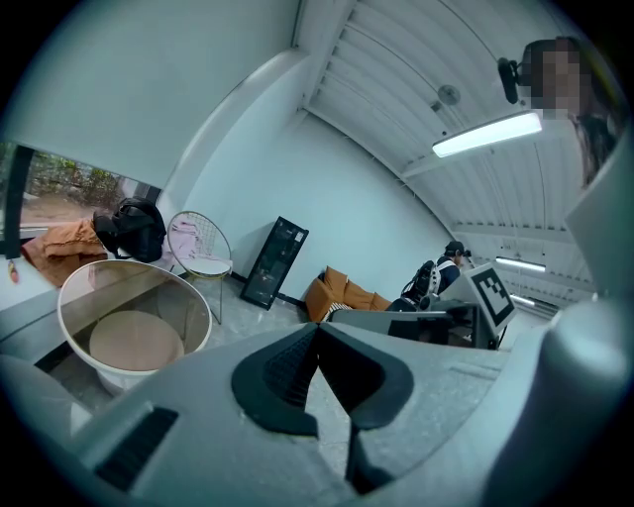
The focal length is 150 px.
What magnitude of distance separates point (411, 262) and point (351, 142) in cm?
250.6

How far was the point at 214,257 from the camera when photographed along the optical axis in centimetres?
103.5

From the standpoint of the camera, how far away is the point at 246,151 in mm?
1240

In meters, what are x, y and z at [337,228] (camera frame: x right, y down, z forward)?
(0.309, -0.332, 2.203)

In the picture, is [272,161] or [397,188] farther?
[397,188]

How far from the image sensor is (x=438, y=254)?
2.98m

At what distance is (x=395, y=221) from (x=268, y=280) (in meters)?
2.31

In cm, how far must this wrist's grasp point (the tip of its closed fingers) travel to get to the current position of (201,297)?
77.5

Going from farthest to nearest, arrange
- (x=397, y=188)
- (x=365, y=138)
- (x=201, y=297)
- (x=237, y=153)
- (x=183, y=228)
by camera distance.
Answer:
(x=397, y=188) → (x=365, y=138) → (x=237, y=153) → (x=183, y=228) → (x=201, y=297)

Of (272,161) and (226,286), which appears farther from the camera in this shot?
(272,161)

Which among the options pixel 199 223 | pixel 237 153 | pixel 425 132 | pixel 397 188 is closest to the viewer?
pixel 199 223

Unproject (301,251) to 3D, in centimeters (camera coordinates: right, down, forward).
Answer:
(-21.3, 1.0, 210.7)

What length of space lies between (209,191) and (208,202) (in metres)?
0.12

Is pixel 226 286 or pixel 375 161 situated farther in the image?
pixel 375 161

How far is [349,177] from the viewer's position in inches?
85.44

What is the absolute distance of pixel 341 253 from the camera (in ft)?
7.42

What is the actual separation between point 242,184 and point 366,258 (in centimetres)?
214.2

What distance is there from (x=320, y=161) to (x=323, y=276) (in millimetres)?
1725

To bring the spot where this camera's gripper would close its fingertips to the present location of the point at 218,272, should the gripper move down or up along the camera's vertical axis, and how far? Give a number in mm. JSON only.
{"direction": "down", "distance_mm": 99}

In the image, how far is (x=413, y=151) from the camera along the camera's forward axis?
5.957 feet

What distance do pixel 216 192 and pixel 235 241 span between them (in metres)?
0.83

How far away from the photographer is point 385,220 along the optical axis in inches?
95.19

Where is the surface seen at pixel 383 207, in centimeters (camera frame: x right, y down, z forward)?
(115.3, -73.8, 238.4)

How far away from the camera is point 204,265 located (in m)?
0.86

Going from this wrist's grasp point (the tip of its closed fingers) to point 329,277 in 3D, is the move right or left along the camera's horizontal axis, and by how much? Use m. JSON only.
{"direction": "right", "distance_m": 0.174}

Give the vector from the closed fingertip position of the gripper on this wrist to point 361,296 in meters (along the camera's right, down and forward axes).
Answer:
(0.681, 0.665, 2.096)

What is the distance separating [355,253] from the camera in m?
2.32
